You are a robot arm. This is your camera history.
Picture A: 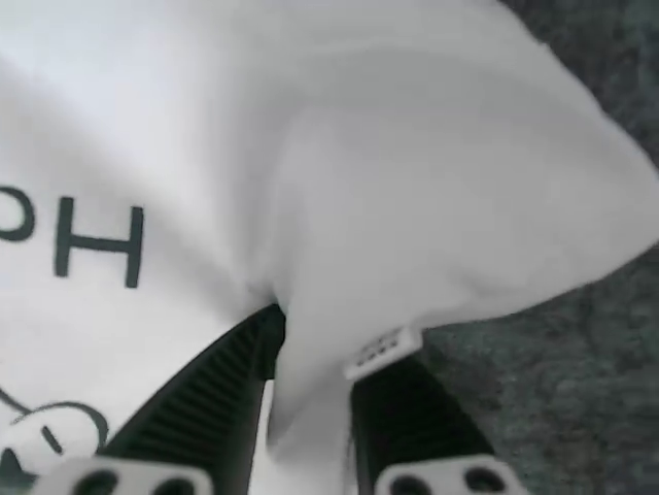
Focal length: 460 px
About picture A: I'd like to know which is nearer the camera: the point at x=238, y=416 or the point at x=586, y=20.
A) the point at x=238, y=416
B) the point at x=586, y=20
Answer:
B)
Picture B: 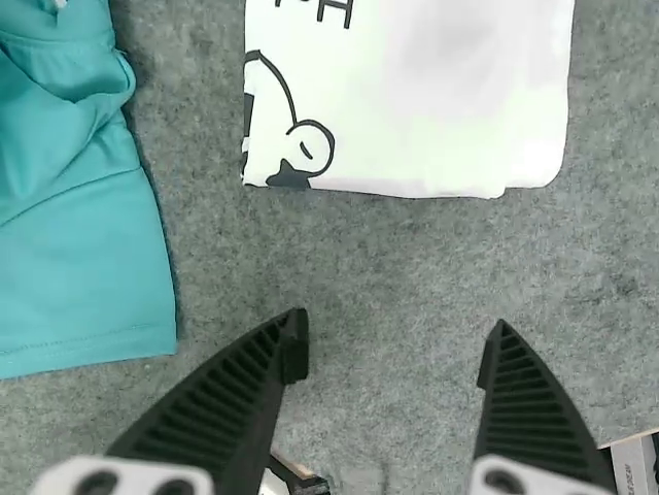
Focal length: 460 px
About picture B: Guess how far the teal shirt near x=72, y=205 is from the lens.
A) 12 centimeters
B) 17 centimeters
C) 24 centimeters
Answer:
C)
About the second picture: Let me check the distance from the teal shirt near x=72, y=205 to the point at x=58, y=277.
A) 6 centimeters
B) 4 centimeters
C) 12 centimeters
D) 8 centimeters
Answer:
B)
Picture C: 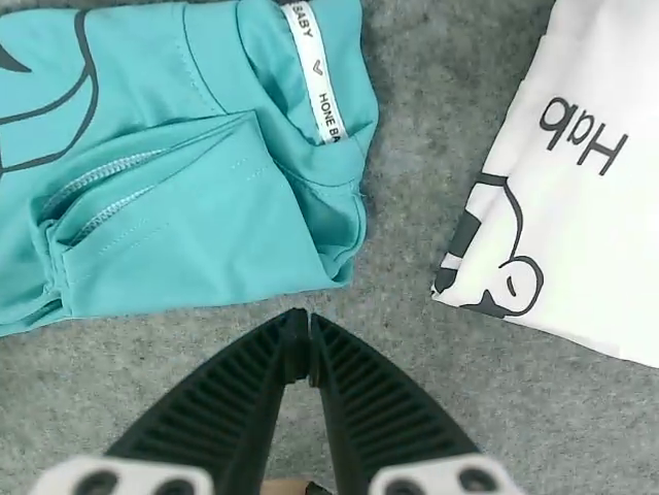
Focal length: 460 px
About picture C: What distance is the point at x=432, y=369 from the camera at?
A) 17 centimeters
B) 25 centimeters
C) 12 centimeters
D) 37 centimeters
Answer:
B)
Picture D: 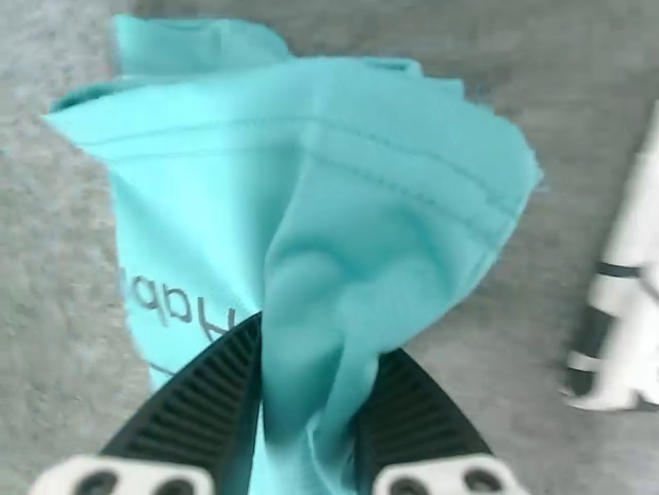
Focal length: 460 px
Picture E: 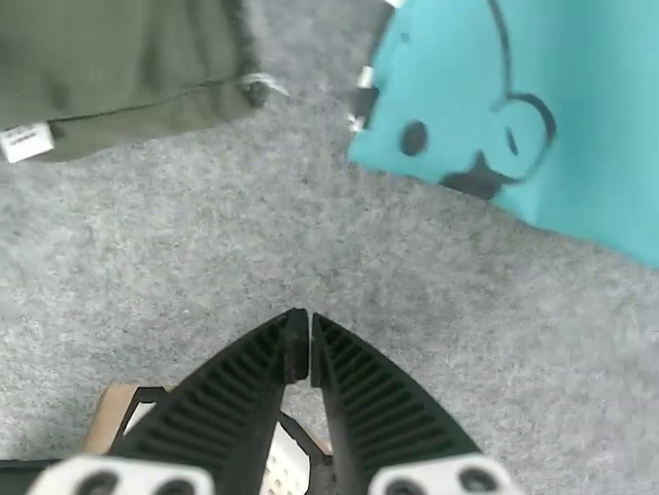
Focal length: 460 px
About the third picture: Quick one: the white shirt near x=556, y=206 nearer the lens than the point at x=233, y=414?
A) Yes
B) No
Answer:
B)
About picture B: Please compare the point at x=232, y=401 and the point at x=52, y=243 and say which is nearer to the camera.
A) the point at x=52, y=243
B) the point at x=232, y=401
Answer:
B)
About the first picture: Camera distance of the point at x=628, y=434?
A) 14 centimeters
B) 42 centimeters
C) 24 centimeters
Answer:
A)
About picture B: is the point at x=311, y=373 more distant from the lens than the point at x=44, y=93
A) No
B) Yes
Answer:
B)
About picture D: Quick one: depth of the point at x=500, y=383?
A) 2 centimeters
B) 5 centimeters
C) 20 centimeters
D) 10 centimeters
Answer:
C)
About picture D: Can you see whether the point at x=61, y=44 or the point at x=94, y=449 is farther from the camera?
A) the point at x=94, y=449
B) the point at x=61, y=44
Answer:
A)
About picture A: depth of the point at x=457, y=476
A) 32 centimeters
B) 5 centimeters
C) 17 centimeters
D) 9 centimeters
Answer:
D)
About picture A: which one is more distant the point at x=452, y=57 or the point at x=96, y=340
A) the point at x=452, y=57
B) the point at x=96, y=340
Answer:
B)
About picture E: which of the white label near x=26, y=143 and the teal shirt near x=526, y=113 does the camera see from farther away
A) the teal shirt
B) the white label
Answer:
B)
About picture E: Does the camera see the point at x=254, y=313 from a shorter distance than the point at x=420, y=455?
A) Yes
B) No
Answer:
B)
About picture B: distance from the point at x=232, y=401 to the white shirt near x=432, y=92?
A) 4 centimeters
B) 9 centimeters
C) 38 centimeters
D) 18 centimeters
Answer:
D)
